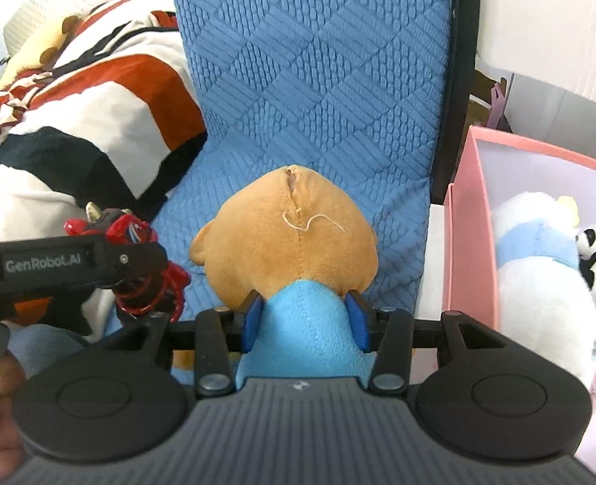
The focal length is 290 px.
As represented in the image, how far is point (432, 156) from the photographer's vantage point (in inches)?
12.67

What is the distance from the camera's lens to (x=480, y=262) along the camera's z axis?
0.171m

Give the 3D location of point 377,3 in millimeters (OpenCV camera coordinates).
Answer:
(78, -235, 214)

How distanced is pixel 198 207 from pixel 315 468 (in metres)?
0.389

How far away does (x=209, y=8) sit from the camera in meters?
0.271

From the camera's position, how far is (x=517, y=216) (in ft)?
0.622

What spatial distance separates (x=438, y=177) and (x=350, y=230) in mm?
236

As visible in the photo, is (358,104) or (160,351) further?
(358,104)

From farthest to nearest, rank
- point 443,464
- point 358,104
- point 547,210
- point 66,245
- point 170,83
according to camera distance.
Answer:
1. point 170,83
2. point 358,104
3. point 547,210
4. point 66,245
5. point 443,464

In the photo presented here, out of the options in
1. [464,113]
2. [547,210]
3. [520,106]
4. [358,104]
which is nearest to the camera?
[547,210]

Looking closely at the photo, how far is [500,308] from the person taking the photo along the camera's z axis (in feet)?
0.447

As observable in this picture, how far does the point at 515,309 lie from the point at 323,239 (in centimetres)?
11.5

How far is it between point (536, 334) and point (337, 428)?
0.448 feet

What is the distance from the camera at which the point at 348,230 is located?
146 mm

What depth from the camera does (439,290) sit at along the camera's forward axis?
277mm

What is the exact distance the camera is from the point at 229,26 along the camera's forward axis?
0.288 m

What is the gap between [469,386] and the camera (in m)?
0.051

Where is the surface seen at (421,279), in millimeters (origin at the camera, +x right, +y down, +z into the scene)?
(130, 39, 291)

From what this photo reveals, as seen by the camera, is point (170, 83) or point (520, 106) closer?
point (170, 83)

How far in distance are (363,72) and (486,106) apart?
628 mm

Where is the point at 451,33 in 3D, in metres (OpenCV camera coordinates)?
(0.144, -0.195, 0.198)

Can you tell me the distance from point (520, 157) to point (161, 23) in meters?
0.623

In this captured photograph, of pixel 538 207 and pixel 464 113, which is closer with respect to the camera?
pixel 538 207
